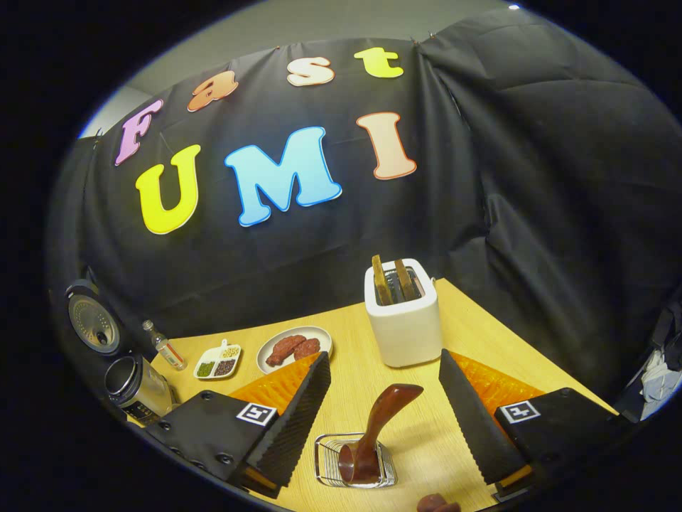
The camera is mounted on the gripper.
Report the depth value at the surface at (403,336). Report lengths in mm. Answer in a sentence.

The surface at (403,336) appears at a camera distance of 344 mm.

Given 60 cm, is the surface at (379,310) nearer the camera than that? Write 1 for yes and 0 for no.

1

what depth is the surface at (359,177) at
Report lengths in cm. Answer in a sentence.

Seen from the camera, the surface at (359,177) lies at a depth of 75.3 cm.

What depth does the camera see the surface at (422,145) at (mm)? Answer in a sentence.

In camera coordinates, the surface at (422,145) has a depth of 754 mm.

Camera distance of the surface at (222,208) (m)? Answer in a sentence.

Seen from the camera, the surface at (222,208) lies at a depth of 0.695 m.

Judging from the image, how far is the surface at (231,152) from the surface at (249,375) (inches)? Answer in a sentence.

The distance separating the surface at (231,152) and the surface at (249,375) is roughly 30.3 in.

